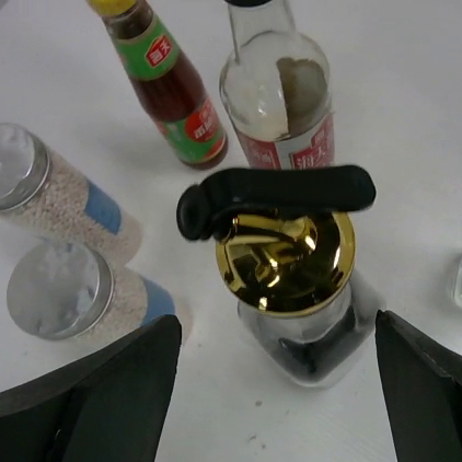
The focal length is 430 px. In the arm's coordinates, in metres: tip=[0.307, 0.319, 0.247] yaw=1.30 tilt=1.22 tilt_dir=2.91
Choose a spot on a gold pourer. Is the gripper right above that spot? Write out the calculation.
Gold pourer: pixel (291, 241)
Going straight down, the gripper lands at: (277, 321)
Offset right in the picture ≈ 0.012 m
Offset up in the picture ≈ 0.005 m
Picture right, in the arm's axes = (cos(yaw), sin(yaw)) = (cos(1.30), sin(1.30)) = (0.267, 0.964)
Picture up, in the arm's axes = (-sin(yaw), cos(yaw)) = (-0.964, 0.267)
Move = offset right × picture right + offset up × picture up = 0.012 × (0.267, 0.964) + 0.005 × (-0.964, 0.267) = (-0.002, 0.013) m
Goal = tip + move = (0.307, 0.319) + (-0.002, 0.013) = (0.305, 0.332) m
Length of the move = √((-0.002)² + 0.013²) = 0.013 m
Lined up (within 0.02 m)? 0.013 < 0.02, so yes
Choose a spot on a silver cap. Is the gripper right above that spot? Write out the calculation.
Silver cap: pixel (60, 285)
Going straight down, the gripper lands at: (277, 321)
Offset right in the picture ≈ -0.131 m
Offset up in the picture ≈ 0.038 m
Picture right, in the arm's axes = (cos(yaw), sin(yaw)) = (cos(1.30), sin(1.30)) = (0.267, 0.964)
Picture up, in the arm's axes = (-sin(yaw), cos(yaw)) = (-0.964, 0.267)
Move = offset right × picture right + offset up × picture up = -0.131 × (0.267, 0.964) + 0.038 × (-0.964, 0.267) = (-0.072, -0.116) m
Goal = tip + move = (0.307, 0.319) + (-0.072, -0.116) = (0.235, 0.203) m
Length of the move = √((-0.072)² + (-0.116)²) = 0.137 m
Lined up (within 0.02 m)? 0.137 ≥ 0.02, so no
